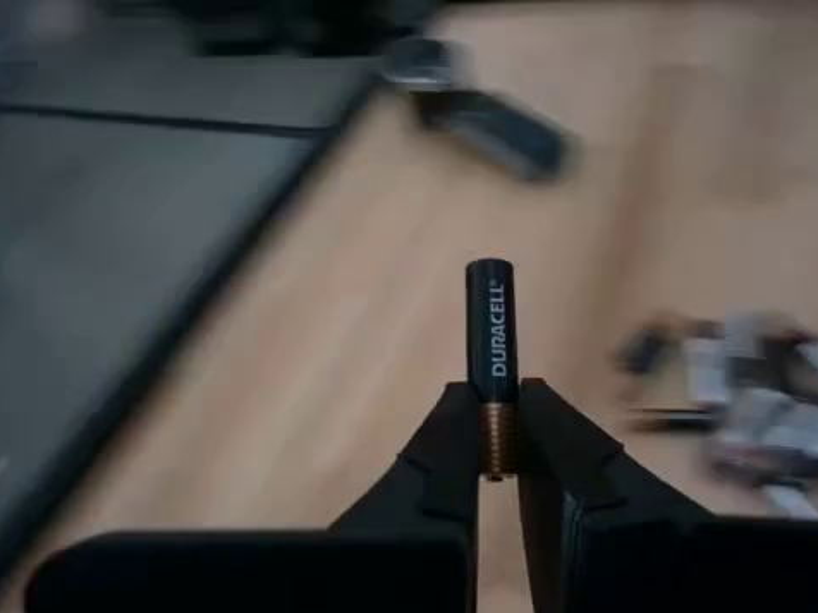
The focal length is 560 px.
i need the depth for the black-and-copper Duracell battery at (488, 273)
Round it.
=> About 4 inches.
